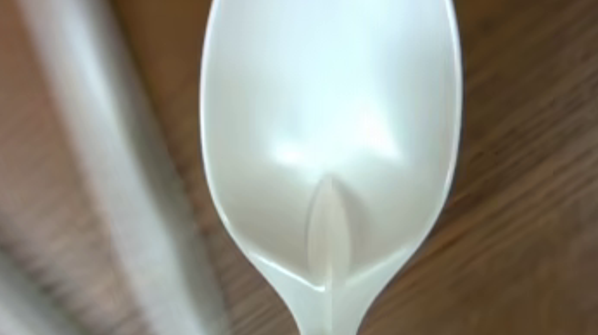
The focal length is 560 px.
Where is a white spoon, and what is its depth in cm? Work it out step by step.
Position in the image: (329, 63)
Edge pixels: (209, 185), (448, 185)
Apparent span = 448 − 209 = 239 px
Real span ≈ 4.8 cm
Distance = focal length × real span ÷ apparent span = 560 × 4.8 ÷ 239 = 11.2 cm
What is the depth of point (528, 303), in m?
0.117
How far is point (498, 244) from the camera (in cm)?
11.5
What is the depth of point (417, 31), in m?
0.107
